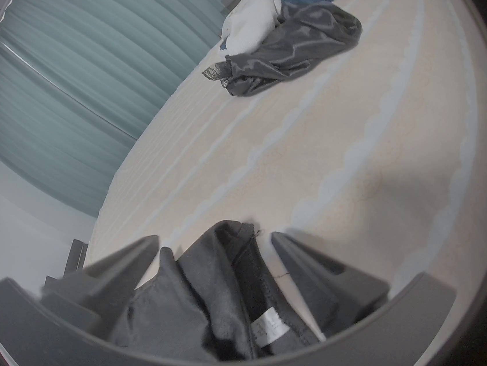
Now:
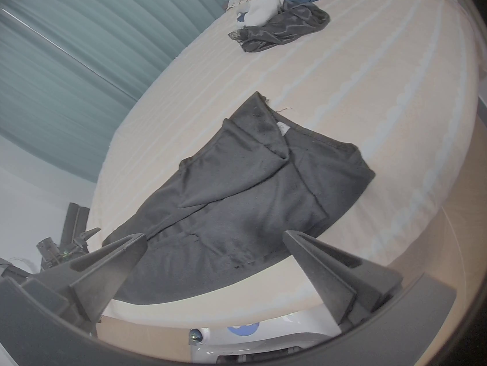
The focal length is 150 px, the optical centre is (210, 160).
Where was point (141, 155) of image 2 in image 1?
[118, 227]
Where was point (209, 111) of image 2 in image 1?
[174, 206]
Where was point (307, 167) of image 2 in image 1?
out of view
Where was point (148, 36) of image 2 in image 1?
[144, 74]
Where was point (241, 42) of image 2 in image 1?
[224, 82]
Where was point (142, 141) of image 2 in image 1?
[123, 206]
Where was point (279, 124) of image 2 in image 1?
[269, 316]
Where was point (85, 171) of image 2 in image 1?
[90, 207]
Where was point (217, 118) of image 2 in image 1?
[179, 229]
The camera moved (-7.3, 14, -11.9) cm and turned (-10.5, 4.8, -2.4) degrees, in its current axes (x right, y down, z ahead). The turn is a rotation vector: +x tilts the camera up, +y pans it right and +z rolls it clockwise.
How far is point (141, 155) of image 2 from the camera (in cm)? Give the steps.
Match in image 1: (118, 227)
Lens distortion: too large to triangulate
Depth ≈ 52.9 cm
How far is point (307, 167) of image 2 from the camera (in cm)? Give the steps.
Match in image 1: out of view, so can't triangulate
Depth ≈ 14.2 cm
